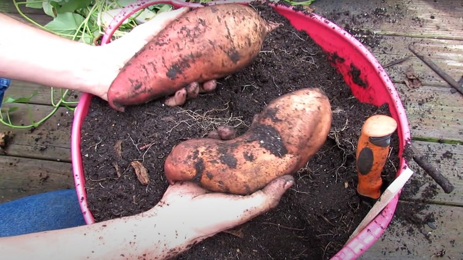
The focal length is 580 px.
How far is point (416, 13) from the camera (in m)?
1.043
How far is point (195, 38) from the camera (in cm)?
78.5
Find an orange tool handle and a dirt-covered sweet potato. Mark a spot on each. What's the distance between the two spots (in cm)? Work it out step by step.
Orange tool handle: pixel (373, 154), depth ≈ 67.8 cm
Dirt-covered sweet potato: pixel (192, 53), depth ≈ 78.6 cm
Gap in the image plane ≈ 25.5 cm
Depth gap = 78.6 - 67.8 = 10.8 cm
Distance = √(gap in the image plane² + depth gap²) = √(25.5² + 10.8²) = 27.7 cm
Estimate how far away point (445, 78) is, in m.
0.988
